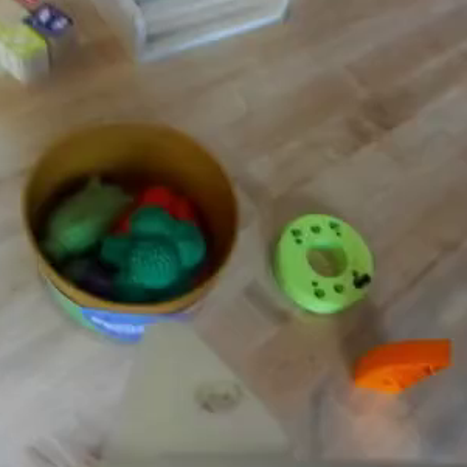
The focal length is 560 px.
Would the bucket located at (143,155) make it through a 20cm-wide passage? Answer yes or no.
yes
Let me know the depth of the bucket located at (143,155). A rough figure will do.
41cm
